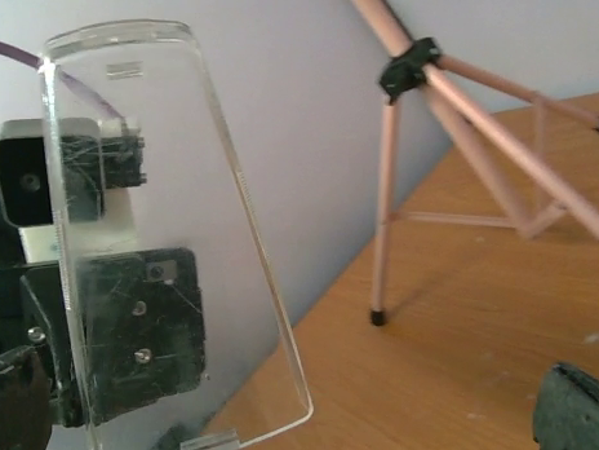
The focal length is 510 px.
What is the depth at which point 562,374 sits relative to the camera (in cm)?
9.3

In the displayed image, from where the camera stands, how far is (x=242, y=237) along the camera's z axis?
5.34 inches

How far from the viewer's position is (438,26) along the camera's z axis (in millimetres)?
830

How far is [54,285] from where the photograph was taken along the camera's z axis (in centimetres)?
19.9

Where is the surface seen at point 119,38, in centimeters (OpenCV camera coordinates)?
(-4.3, -4.4, 11.7)

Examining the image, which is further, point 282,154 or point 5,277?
point 282,154

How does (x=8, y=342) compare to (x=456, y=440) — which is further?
(x=456, y=440)

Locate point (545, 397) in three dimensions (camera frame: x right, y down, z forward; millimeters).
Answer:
(47, 33, 98)

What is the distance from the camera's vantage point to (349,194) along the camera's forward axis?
90.2 cm

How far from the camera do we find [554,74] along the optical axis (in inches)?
29.07

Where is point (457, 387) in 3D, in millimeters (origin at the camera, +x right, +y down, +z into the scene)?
(148, 152, 484)

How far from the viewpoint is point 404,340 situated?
1.916 ft

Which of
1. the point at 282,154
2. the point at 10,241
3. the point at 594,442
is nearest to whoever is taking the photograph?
the point at 594,442

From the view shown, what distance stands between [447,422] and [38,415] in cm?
43.8

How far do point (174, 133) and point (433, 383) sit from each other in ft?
1.481

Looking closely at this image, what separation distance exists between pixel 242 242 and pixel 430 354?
1.478 feet

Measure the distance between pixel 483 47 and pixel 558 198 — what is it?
509 millimetres

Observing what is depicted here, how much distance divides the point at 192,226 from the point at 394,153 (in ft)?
1.287

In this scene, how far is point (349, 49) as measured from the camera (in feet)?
2.915

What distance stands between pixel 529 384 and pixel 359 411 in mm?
183

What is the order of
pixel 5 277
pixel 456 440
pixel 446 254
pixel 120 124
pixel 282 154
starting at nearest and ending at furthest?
pixel 120 124
pixel 5 277
pixel 456 440
pixel 446 254
pixel 282 154

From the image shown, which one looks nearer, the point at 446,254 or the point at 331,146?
the point at 446,254

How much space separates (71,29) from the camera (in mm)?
707
